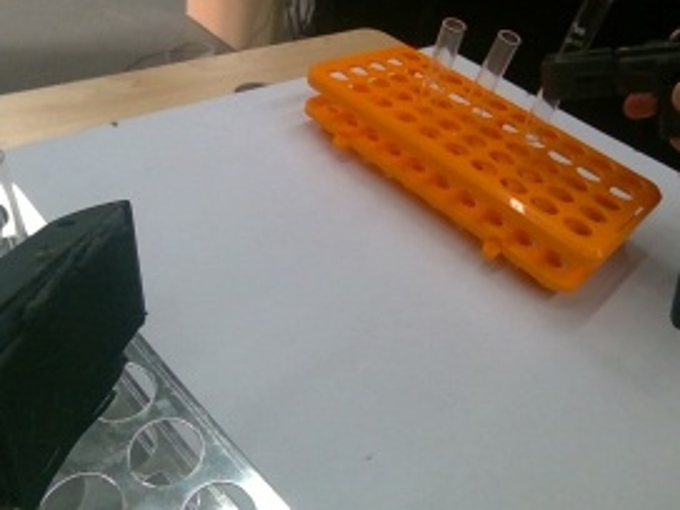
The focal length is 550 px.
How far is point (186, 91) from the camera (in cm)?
47.9
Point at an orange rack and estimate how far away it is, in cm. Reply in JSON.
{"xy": [551, 203], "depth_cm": 33.0}
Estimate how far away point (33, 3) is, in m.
2.05
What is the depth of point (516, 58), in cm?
123.8
